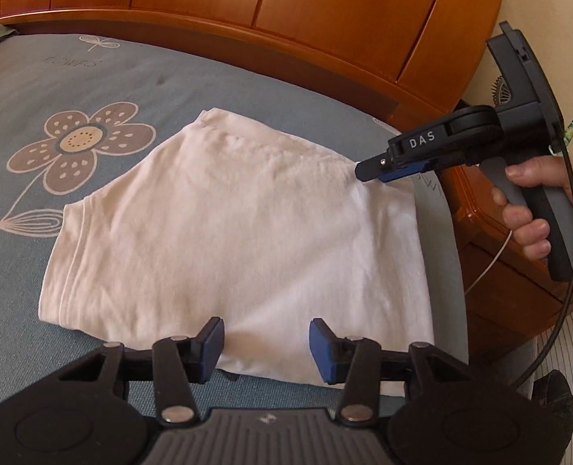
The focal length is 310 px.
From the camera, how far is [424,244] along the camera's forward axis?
1.062 ft

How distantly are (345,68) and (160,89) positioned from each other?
301 mm

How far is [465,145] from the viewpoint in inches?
7.26

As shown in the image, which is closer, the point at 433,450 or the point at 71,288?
the point at 433,450

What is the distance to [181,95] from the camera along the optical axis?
36.9cm

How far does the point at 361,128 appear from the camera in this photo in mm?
456

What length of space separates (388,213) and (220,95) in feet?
0.92

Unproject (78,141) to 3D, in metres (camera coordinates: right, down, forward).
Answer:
(-0.220, -0.102, 0.262)

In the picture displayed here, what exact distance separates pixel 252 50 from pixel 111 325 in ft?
1.63

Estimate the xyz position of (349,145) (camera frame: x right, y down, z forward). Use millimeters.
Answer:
(87, -120, 405)

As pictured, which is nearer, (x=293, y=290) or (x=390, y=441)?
(x=390, y=441)

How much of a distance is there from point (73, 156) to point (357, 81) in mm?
445

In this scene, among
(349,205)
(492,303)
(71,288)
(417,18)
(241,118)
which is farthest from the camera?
(492,303)

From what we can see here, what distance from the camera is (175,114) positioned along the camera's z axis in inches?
13.19

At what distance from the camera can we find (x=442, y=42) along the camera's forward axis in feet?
1.31

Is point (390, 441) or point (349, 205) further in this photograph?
point (349, 205)

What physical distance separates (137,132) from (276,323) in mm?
253

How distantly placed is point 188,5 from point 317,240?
0.52 meters

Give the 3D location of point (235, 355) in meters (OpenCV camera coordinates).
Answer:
(-0.030, 0.072, 0.167)

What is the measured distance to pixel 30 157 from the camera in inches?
8.94

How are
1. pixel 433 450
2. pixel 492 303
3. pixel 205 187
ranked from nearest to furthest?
1. pixel 433 450
2. pixel 205 187
3. pixel 492 303

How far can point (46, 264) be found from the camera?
0.17m

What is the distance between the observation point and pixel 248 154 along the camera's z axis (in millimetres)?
287
